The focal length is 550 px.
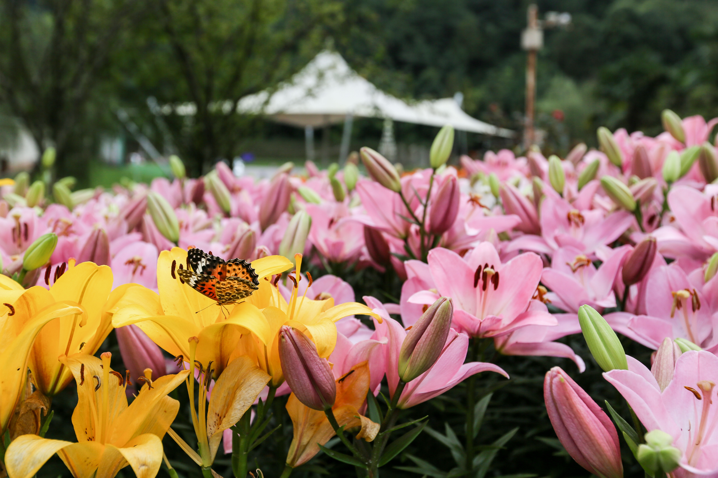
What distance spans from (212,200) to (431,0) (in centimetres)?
3708

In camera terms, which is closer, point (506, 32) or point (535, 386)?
point (535, 386)

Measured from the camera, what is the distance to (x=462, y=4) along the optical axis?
1463 inches

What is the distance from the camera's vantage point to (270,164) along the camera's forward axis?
2212 centimetres

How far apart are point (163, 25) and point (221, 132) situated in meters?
1.16

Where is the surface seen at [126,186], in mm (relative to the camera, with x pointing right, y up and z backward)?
(-904, 205, -2148)

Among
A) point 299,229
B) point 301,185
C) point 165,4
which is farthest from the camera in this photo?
point 165,4

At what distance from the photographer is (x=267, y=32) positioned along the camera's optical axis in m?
6.39

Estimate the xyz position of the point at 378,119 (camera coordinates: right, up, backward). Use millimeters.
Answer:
(338, 2119, -9773)

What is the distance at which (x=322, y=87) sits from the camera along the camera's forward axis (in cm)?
754

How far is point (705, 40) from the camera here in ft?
42.1

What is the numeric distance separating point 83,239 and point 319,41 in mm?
6338

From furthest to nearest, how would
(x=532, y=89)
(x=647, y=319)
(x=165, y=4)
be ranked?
(x=532, y=89)
(x=165, y=4)
(x=647, y=319)

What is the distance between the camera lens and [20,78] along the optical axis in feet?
16.5

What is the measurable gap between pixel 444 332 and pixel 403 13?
8087 millimetres

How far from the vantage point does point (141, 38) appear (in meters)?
6.40

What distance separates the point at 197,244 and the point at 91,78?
4856 millimetres

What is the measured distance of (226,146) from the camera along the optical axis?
19.2 feet

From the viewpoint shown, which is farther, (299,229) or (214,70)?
(214,70)

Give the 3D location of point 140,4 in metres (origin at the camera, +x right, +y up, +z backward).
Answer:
(-2.11, 2.27, -5.35)

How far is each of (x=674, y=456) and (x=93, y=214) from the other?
3.26 feet

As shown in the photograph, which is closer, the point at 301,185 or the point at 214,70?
the point at 301,185

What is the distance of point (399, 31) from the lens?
3278 centimetres
